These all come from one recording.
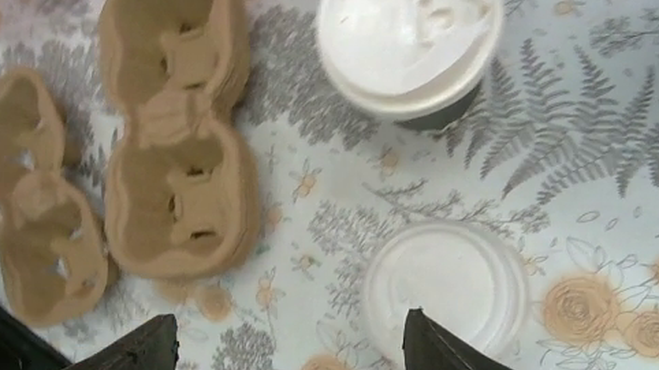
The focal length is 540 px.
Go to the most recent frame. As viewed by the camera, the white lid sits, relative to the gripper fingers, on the right.
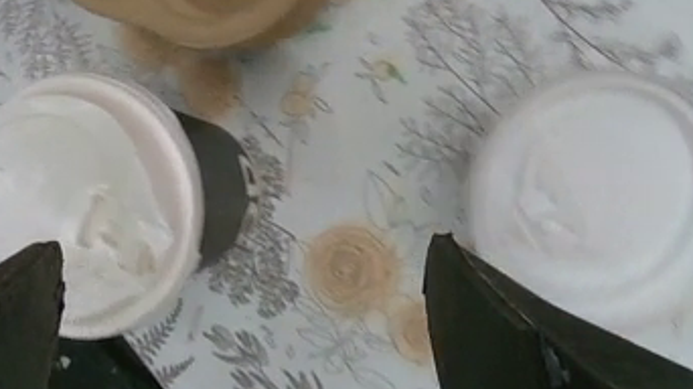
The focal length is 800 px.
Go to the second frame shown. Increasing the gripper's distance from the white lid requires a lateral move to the left.
